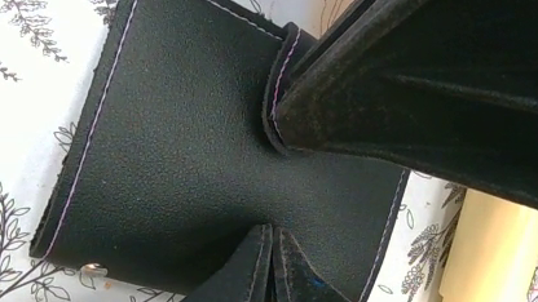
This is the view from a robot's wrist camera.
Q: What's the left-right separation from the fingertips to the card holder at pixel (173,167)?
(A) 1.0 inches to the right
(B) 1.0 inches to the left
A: (B) 1.0 inches to the left
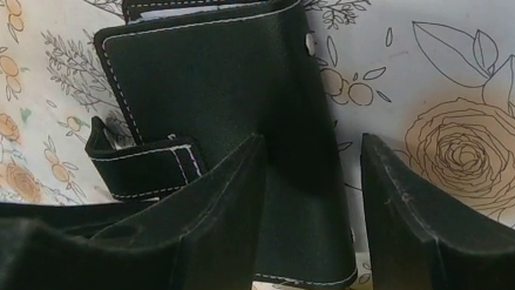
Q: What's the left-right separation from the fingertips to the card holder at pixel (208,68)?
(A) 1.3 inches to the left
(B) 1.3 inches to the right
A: (A) 1.3 inches to the left
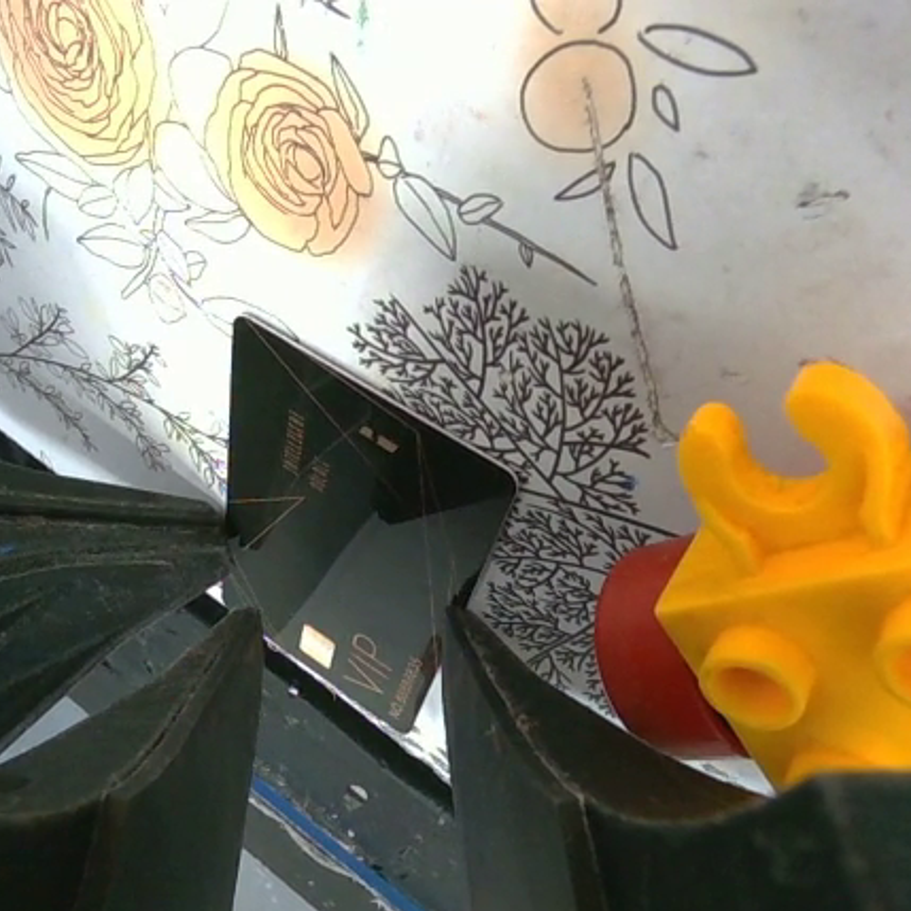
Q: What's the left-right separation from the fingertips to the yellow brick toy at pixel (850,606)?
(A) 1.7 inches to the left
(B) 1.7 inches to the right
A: (B) 1.7 inches to the right
